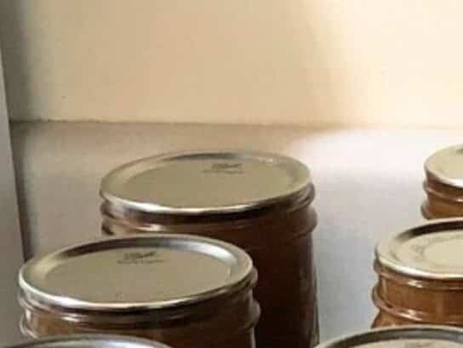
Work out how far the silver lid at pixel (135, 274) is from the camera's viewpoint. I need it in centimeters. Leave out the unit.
106.2
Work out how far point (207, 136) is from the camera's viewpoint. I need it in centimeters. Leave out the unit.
127.1
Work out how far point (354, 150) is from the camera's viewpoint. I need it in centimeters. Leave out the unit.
124.3
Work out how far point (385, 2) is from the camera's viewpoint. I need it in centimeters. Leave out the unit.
124.4
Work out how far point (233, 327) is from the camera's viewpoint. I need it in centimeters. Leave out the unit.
105.3
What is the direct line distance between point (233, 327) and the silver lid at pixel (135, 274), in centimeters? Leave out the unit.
4.3
